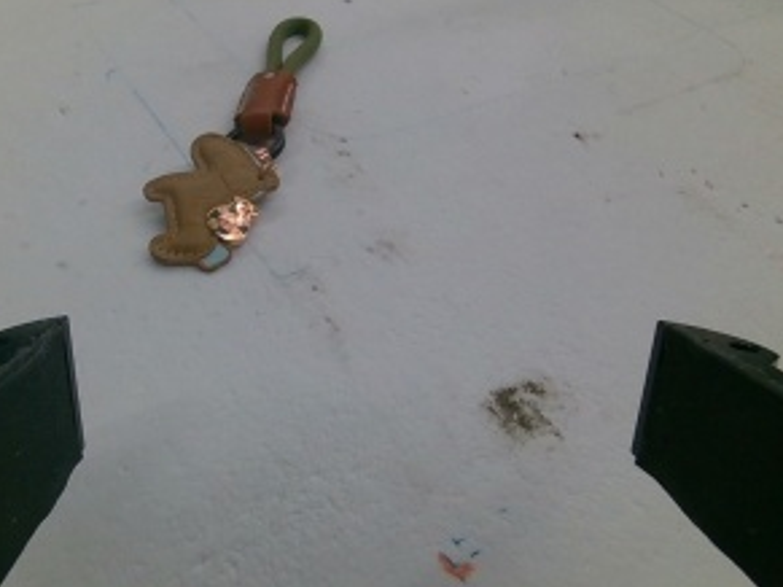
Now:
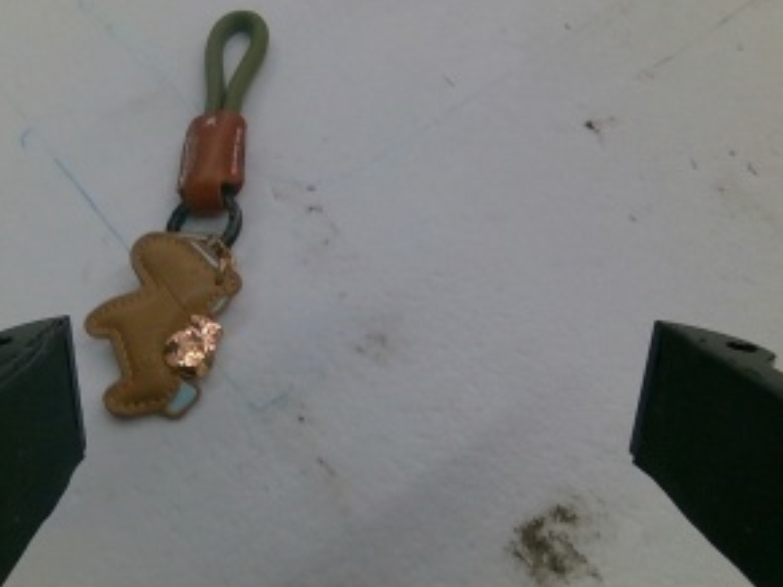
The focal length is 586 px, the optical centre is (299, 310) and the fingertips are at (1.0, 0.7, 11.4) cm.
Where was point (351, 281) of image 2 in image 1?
[369, 204]
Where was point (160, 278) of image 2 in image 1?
[213, 165]
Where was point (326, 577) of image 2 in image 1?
[322, 401]
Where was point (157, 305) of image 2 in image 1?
[207, 185]
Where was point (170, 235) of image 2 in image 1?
[226, 139]
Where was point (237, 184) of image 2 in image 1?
[285, 119]
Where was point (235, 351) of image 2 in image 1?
[265, 234]
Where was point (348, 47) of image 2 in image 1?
[384, 56]
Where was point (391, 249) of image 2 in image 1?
[405, 188]
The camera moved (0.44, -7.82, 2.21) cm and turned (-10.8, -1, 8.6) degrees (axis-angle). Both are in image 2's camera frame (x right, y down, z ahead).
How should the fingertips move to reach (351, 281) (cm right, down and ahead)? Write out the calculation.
Same point in image 1: (369, 204)
Lens distortion: small
With the camera's turn undone = (369, 204) rotated by (10.8, 1, -8.6) degrees = (357, 74)
Disparity in y = 74 - 281 = -207 px
Pixels from centre = 74 - 310 = -236 px
Depth = (focal length * move down - pixels from centre * move ahead) / disparity = (586 * (-7.82) - (-236) * 2.21) / (-207) = (-4582.52 - (-521.56)) / (-207) = -4060.96 / (-207) = 19.6 cm
Right of the camera = (x - centre x) * depth / focal length = (351 - 299) * 19.6 / 586 = 1.7 cm
Down from the camera = (y - centre y) * depth / focal length = (281 - 310) * 19.6 / 586 = -1.0 cm
From the fingertips = (right, down, depth) - fingertips = (1.7, -1.0, 19.6) - (1.0, 0.7, 11.4) = (0.7, -1.7, 8.2) cm
Between the fingers? no
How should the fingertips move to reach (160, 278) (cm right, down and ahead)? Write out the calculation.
Same point in image 1: (213, 165)
Lens distortion: small
With the camera's turn undone = (213, 165) rotated by (10.8, 1, -8.6) degrees = (187, 57)
Disparity in y = 57 - 278 = -221 px
Pixels from centre = 57 - 310 = -253 px
Depth = (focal length * move down - pixels from centre * move ahead) / disparity = (586 * (-7.82) - (-253) * 2.21) / (-221) = (-4582.52 - (-559.13)) / (-221) = -4023.39 / (-221) = 18.2 cm
Right of the camera = (x - centre x) * depth / focal length = (160 - 299) * 18.2 / 586 = -4.3 cm
Down from the camera = (y - centre y) * depth / focal length = (278 - 310) * 18.2 / 586 = -1.0 cm
From the fingertips = (right, down, depth) - fingertips = (-4.3, -1.0, 18.2) - (1.0, 0.7, 11.4) = (-5.3, -1.7, 6.8) cm
Between the fingers? no
